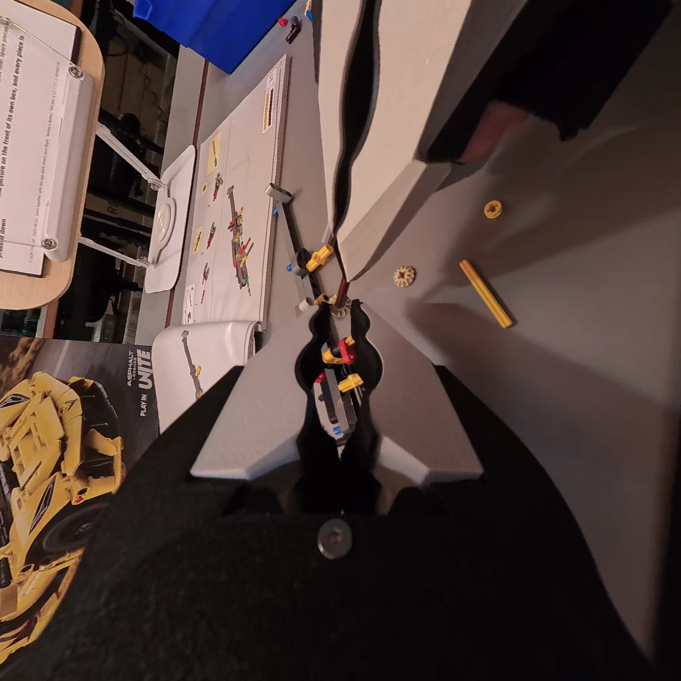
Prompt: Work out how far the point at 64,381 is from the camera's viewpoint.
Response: 343 millimetres

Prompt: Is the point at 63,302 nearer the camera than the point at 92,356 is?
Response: Nope

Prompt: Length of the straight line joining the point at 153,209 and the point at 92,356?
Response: 1839 millimetres

